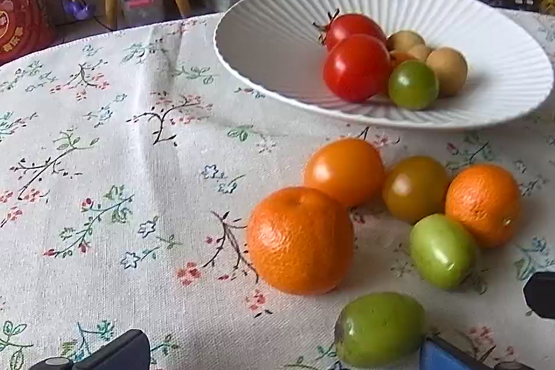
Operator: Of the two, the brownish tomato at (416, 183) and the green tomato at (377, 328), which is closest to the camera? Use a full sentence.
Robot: Between the brownish tomato at (416, 183) and the green tomato at (377, 328), the one that comes first in depth is the green tomato.
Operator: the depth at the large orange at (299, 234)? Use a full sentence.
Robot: The large orange at (299, 234) lies at roughly 6.1 in from the camera.
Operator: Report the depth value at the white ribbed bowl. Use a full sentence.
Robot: The white ribbed bowl is at a depth of 10.4 in.
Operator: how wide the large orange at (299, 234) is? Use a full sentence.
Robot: The large orange at (299, 234) measures 1.6 in across.
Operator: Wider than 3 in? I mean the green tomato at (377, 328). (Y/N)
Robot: N
